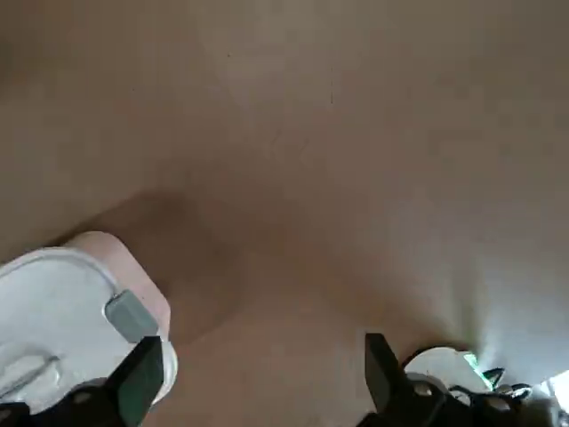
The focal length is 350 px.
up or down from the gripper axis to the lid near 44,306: down
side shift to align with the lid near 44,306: 25 cm left
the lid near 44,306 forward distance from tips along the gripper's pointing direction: 21 cm
